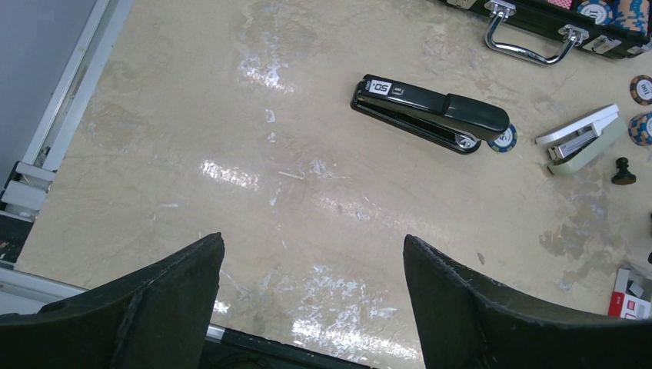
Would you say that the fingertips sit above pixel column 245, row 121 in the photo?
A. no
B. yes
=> A.
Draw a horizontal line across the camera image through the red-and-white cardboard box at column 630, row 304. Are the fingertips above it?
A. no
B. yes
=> B.
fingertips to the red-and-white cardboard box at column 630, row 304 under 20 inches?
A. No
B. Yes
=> B.
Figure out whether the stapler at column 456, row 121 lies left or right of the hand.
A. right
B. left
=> A.
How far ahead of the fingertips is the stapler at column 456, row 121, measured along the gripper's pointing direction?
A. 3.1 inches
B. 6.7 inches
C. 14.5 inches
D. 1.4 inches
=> B.
